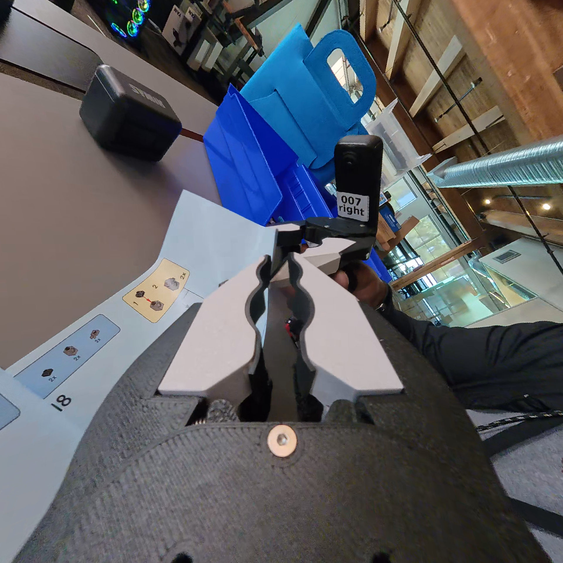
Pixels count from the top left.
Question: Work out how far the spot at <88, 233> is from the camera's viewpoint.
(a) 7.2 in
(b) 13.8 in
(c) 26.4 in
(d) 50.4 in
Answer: a

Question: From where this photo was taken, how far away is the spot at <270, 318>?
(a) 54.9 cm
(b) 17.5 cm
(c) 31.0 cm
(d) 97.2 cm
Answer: c

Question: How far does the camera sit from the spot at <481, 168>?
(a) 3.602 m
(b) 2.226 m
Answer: a

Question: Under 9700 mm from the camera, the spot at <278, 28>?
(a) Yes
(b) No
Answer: a

